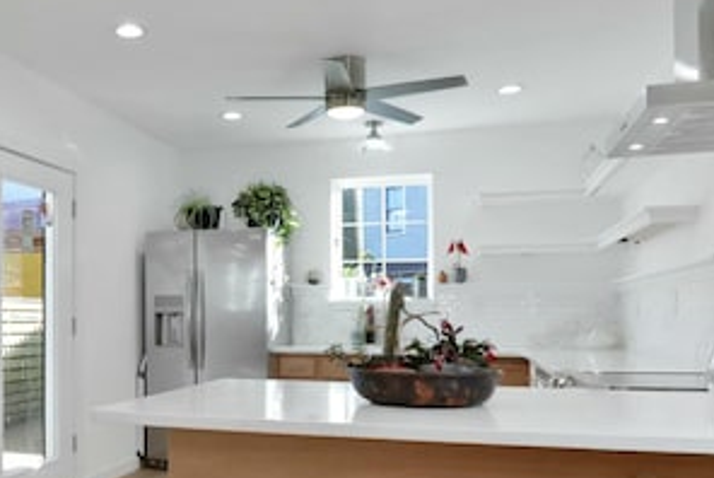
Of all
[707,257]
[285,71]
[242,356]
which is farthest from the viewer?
[242,356]

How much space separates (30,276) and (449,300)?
322 cm

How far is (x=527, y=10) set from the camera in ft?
12.4

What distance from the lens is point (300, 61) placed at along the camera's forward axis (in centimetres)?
425

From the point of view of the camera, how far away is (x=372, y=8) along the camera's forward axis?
11.9ft

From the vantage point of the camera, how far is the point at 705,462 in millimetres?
1723

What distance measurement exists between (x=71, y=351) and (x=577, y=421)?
359 cm

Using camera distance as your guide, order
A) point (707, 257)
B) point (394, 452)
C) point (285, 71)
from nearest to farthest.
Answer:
point (394, 452)
point (707, 257)
point (285, 71)

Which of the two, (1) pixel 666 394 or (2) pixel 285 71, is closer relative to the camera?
(1) pixel 666 394

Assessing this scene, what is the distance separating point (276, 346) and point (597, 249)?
239 centimetres

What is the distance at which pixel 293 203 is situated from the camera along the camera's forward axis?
20.4ft

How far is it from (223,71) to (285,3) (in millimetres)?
950

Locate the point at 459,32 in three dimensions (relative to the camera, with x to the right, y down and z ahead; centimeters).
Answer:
(46, -99, 401)

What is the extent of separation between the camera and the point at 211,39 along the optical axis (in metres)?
3.87

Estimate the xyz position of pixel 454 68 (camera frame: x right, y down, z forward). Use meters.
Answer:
(0.50, -0.93, 4.56)

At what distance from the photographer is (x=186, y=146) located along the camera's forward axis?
20.3ft

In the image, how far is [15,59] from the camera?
4.01 meters

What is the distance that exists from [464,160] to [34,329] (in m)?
3.48

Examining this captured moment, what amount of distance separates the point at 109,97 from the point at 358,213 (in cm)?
232

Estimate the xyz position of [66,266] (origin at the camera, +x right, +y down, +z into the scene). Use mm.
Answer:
(-1803, 161, 4451)

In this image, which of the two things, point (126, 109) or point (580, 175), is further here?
point (580, 175)

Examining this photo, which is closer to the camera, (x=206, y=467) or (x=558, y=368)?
(x=206, y=467)

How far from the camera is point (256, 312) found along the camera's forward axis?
543cm
